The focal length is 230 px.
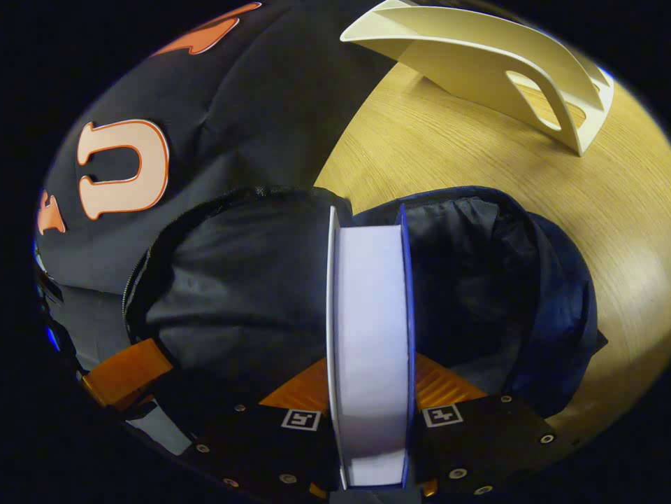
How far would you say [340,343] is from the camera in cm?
10.2

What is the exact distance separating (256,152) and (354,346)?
0.501 m

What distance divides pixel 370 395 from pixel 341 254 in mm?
86

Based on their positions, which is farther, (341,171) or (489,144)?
(341,171)

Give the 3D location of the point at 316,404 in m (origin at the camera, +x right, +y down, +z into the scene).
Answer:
(-0.011, 0.078, 0.079)

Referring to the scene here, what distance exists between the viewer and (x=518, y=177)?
15.6cm

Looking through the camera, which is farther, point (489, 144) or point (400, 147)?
point (400, 147)

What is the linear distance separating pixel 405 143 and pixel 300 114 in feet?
0.842

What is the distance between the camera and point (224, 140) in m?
0.375

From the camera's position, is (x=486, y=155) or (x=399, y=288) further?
(x=486, y=155)

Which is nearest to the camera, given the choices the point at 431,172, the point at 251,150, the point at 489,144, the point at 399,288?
the point at 399,288

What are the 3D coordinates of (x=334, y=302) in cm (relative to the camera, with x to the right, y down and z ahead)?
(-0.1, 2.9, 11.2)

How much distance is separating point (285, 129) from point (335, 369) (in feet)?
1.680

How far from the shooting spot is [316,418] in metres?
0.065

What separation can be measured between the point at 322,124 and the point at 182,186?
360mm

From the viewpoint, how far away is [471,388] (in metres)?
0.071

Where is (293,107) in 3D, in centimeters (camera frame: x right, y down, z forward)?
(-10.1, -34.3, 37.5)

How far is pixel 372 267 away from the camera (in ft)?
0.382

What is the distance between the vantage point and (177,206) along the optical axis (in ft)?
1.393

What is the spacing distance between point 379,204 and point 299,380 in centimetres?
31.4

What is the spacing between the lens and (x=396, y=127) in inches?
12.84

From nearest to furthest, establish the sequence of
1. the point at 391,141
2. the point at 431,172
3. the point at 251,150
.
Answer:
1. the point at 431,172
2. the point at 391,141
3. the point at 251,150

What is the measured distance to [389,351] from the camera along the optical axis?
0.314 ft
